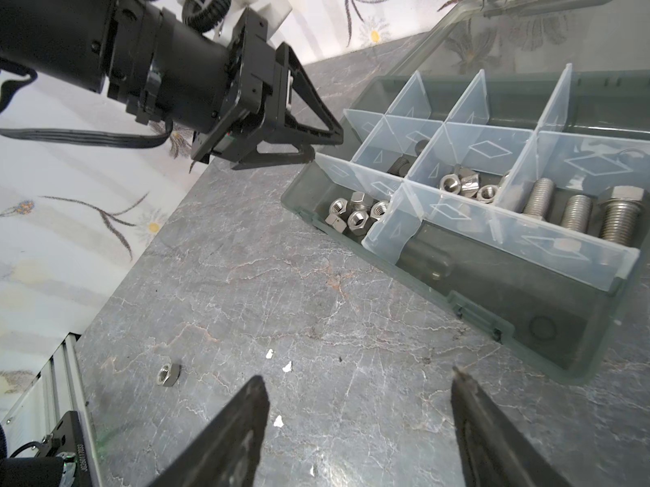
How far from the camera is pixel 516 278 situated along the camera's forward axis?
18.8 cm

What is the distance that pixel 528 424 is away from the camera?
153mm

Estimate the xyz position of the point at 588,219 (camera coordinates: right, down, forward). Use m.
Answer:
(0.180, -0.015, 0.167)

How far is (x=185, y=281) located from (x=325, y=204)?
266mm

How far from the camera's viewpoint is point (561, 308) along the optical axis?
164 millimetres

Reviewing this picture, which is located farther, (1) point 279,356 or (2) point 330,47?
(2) point 330,47

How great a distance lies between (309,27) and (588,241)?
67.8 cm

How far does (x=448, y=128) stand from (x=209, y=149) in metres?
0.19

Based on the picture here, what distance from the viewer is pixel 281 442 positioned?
0.24 m

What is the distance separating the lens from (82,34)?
0.488ft

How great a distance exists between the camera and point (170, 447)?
0.31 meters

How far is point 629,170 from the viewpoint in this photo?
0.15 metres

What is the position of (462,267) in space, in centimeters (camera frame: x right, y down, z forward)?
(11.4, 1.8, 21.6)

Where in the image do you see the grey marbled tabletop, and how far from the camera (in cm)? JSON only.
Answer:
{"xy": [295, 274], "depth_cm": 32.8}

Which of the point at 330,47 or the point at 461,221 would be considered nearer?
the point at 461,221

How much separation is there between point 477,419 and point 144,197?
724 millimetres

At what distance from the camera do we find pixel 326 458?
21.4 centimetres

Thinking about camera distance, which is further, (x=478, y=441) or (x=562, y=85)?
(x=562, y=85)
